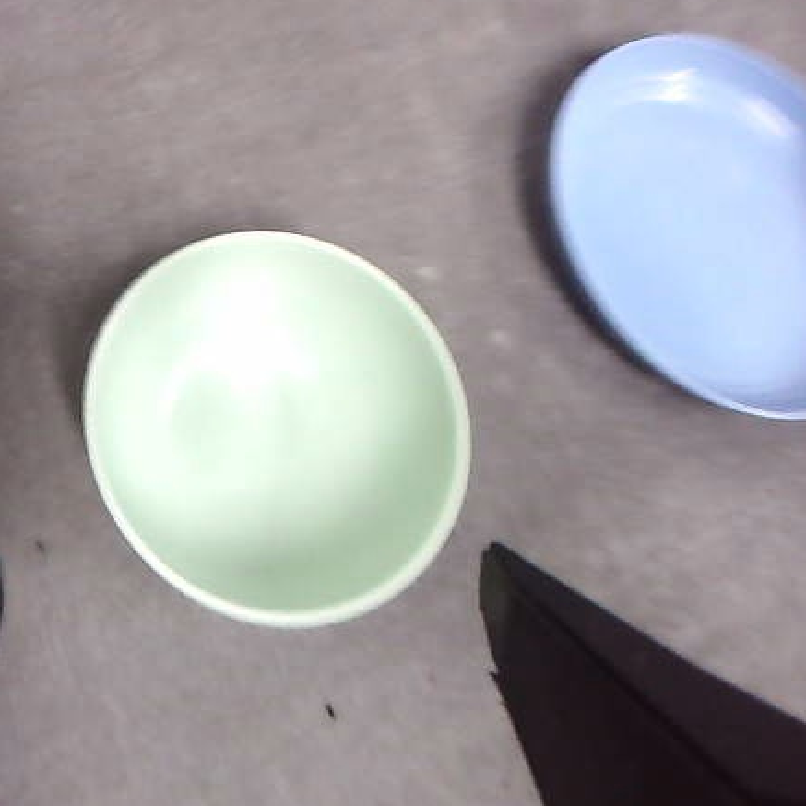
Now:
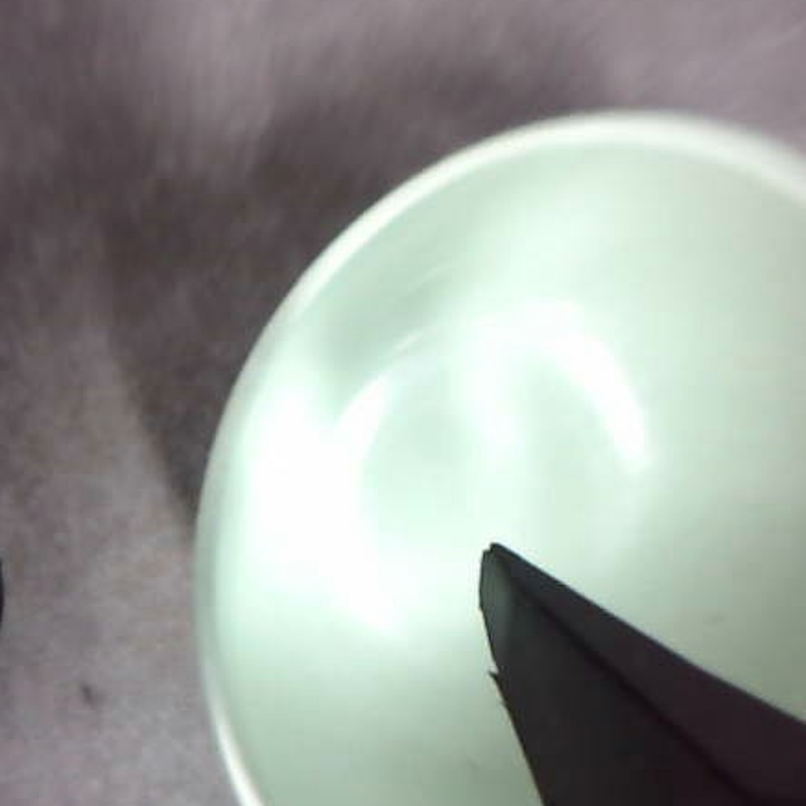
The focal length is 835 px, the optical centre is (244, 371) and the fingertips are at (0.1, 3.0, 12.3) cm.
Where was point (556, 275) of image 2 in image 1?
[266, 315]
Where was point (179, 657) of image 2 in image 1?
[89, 528]
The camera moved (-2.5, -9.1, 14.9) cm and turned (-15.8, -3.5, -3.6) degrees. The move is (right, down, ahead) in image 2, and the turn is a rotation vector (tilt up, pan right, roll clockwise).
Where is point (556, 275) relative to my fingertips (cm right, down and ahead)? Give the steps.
In image 1: (266, 315)
Lens distortion: small
Without the rotation = (266, 315) rotated by (15.8, 3.5, 3.6) degrees = (332, 76)
Disparity in x = 332 - 556 = -224 px
Pixels from centre = 332 - 244 = 88 px
Depth = (focal length * move right - pixels from centre * move ahead) / disparity = (835 * (-2.5) - 88 * 14.9) / (-224) = (-2087.5 - 1311.2) / (-224) = -3398.7 / (-224) = 15.2 cm
Right of the camera = (x - centre x) * depth / focal length = (556 - 244) * 15.2 / 835 = 5.7 cm
Down from the camera = (y - centre y) * depth / focal length = (275 - 371) * 15.2 / 835 = -1.7 cm
Offset = (right, down, depth) - fingertips = (5.7, -1.7, 15.2) - (0.1, 3.0, 12.3) = (5.6, -4.7, 2.9) cm
Would the fingertips close on that exact spot? no
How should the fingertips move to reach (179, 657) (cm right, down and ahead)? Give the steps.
In image 1: (89, 528)
Lens distortion: small
Without the rotation = (89, 528) rotated by (15.8, 3.5, 3.6) degrees = (141, 287)
Disparity in y = 287 - 657 = -370 px
Pixels from centre = 287 - 371 = -84 px
Depth = (focal length * move down - pixels from centre * move ahead) / disparity = (835 * (-9.1) - (-84) * 14.9) / (-370) = (-7598.5 - (-1251.6)) / (-370) = -6346.9 / (-370) = 17.2 cm
Right of the camera = (x - centre x) * depth / focal length = (179 - 244) * 17.2 / 835 = -1.3 cm
Down from the camera = (y - centre y) * depth / focal length = (657 - 371) * 17.2 / 835 = 5.9 cm
Offset = (right, down, depth) - fingertips = (-1.3, 5.9, 17.2) - (0.1, 3.0, 12.3) = (-1.4, 2.9, 4.9) cm
Would the fingertips close on that exact spot? no
